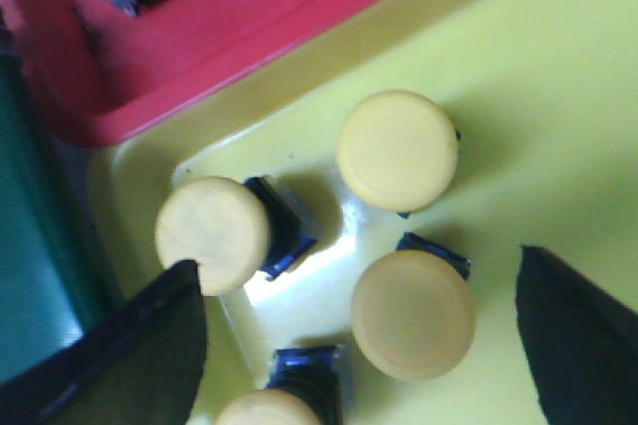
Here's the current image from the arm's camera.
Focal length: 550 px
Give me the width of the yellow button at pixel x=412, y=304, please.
1.5 inches.
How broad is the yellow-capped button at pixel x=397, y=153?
1.5 inches.
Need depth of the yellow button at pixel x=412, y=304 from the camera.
6.5 inches.
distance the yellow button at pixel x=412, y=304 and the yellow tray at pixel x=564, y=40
5.6 inches.
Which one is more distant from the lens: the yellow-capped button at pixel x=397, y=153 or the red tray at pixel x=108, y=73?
The red tray.
